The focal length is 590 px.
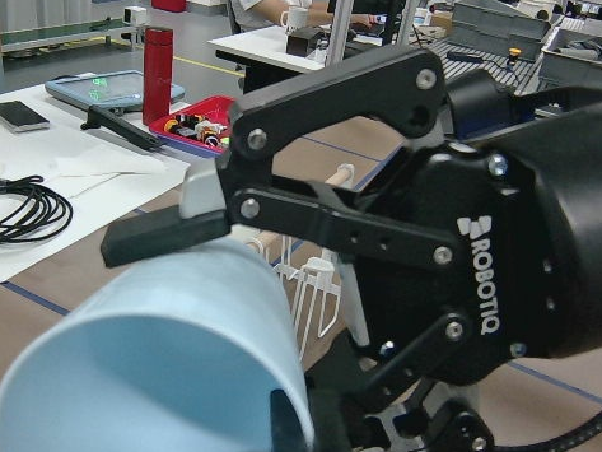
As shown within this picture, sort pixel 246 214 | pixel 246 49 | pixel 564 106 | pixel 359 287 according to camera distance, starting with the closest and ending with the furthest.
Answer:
pixel 246 214 < pixel 359 287 < pixel 564 106 < pixel 246 49

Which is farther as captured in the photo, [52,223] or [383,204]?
[52,223]

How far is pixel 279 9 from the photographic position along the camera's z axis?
241.6 centimetres

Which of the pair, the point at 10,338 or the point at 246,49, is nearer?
the point at 10,338

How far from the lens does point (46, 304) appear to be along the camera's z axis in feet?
2.14

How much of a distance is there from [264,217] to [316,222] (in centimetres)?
1.5

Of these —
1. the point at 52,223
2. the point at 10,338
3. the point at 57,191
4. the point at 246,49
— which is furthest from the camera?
the point at 246,49

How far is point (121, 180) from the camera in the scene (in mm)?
1100

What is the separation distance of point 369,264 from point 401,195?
23 mm

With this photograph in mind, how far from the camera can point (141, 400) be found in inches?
7.27

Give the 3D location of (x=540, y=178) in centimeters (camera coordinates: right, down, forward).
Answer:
(6.7, -1.3, 16.8)

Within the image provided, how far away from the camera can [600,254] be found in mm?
163

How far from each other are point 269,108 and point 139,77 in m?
1.49

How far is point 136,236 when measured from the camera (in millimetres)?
161

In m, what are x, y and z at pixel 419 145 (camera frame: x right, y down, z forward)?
(0.035, -0.024, 0.177)

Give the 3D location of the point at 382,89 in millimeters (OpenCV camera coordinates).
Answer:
(22, -37, 162)

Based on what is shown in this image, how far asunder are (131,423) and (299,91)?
0.366 feet

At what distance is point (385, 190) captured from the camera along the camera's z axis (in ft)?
0.59

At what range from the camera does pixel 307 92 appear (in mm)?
158

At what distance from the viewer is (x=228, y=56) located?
81.72 inches

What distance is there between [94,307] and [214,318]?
0.03 meters

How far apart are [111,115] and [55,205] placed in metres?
0.35
